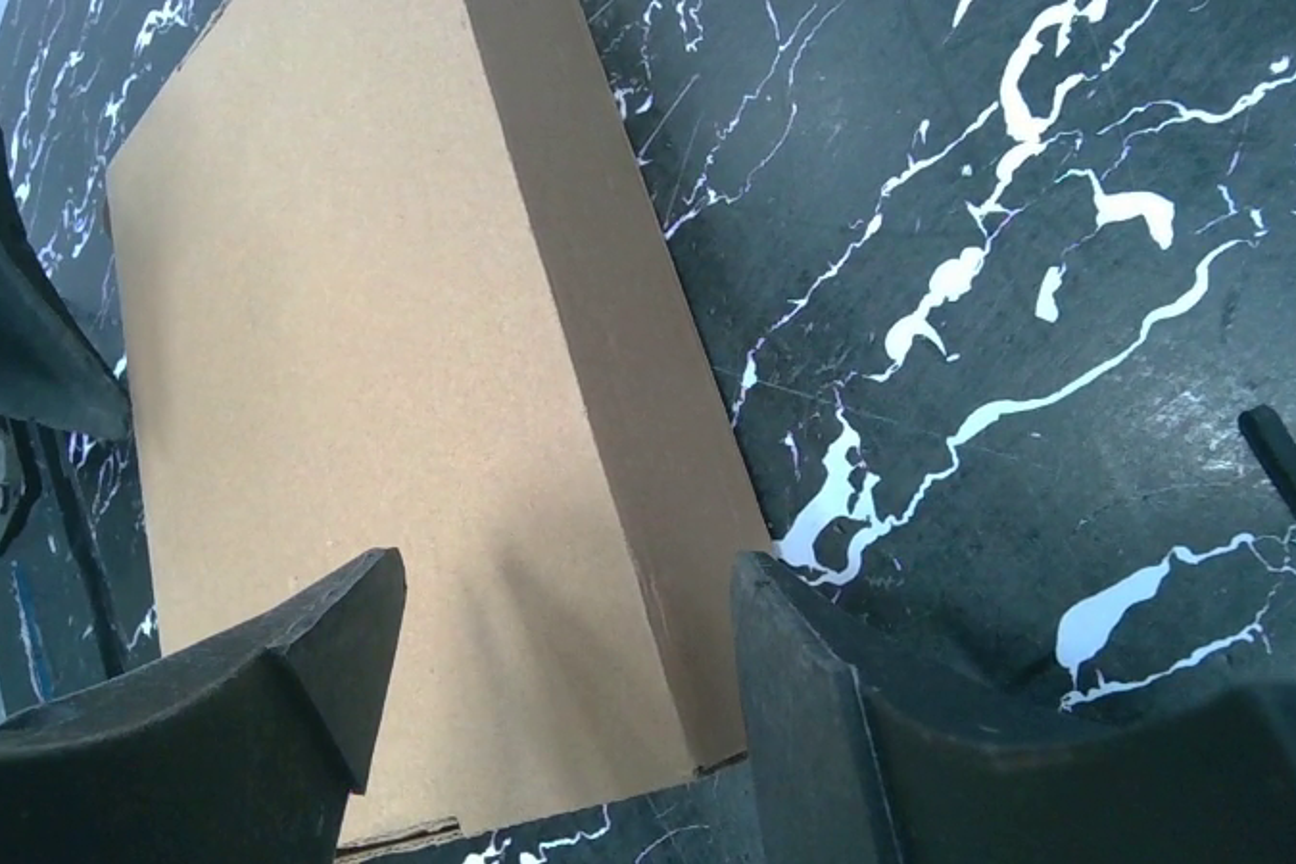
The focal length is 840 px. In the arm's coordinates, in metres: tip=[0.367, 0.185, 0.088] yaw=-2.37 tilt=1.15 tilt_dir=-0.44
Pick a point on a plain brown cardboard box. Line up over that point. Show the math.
Plain brown cardboard box: at (419, 373)
Going straight down, the gripper lands at: (586, 568)
Gap right in the image ≈ -0.047 m
Gap up in the image ≈ 0.045 m
Image right, in the arm's axes = (cos(yaw), sin(yaw)) = (cos(-2.37), sin(-2.37)) = (-0.717, -0.697)
Image up, in the arm's axes = (-sin(yaw), cos(yaw)) = (0.697, -0.717)
Move = gap right × image right + gap up × image up = -0.047 × (-0.717, -0.697) + 0.045 × (0.697, -0.717) = (0.065, 0.000) m
Target = tip + move = (0.367, 0.185) + (0.065, 0.000) = (0.432, 0.185) m
Length of the move = √(0.065² + 0.000²) = 0.065 m
Lined up to begin with (within 0.02 m)? 0.065 ≥ 0.02, so no
